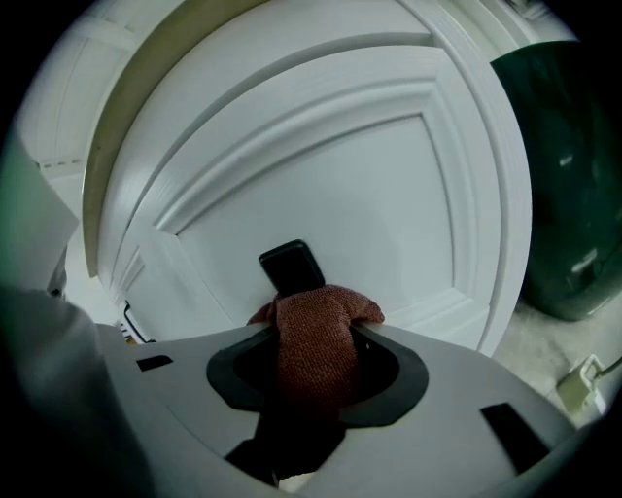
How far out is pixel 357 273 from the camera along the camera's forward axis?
0.098 m

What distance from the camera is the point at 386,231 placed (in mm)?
86

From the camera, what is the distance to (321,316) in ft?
0.261

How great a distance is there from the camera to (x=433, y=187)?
73mm

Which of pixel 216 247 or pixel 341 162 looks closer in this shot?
pixel 341 162

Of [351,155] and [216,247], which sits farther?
[216,247]

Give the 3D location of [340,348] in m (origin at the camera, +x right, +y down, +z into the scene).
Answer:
(0.013, 0.053, 0.067)

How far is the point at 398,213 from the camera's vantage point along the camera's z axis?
8.1cm

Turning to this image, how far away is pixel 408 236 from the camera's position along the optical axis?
0.280 ft

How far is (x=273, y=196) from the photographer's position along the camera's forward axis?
85mm

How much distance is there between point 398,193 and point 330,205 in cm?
4.2

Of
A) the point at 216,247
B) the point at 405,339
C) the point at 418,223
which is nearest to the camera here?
the point at 405,339

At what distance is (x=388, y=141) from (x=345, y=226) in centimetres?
7.2

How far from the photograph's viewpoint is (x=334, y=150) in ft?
0.240

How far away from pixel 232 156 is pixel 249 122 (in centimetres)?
2.4

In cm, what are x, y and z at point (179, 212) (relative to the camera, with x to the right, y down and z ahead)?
(-11.1, -2.8, 9.3)

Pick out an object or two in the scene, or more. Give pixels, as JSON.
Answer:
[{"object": "black handle", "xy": [293, 267]}]
